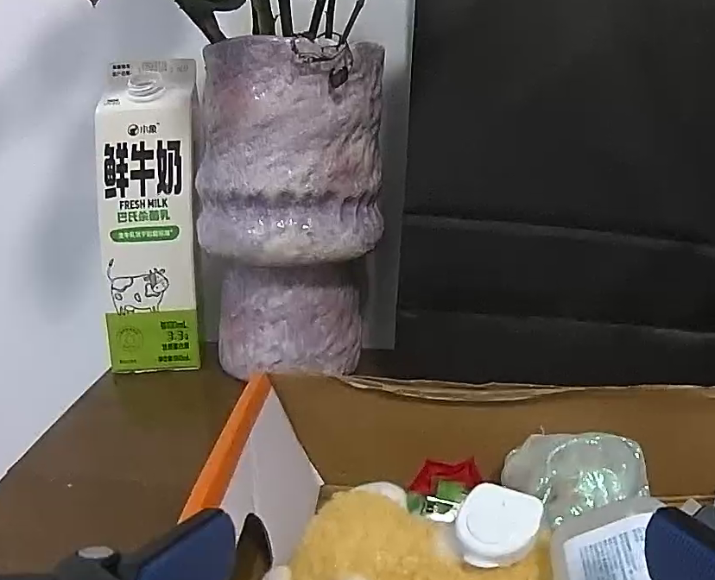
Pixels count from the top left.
### Estimate depth: the point at <266, 104>.
15.5 inches

### Find how much deeper the point at <65, 119> is than the point at <473, 334> in this image.
4.4 inches

### Give the 3D distance separating the point at <473, 334> and the point at <683, 482>.
6.8 inches

### Looking at this photo, what's the depth of the point at <249, 233>?
16.3 inches

### Which is nearer to us in this shot, the point at <230, 74> or the point at <683, 482>?
the point at <683, 482>

### Find the depth of the point at <317, 167>.
15.9 inches

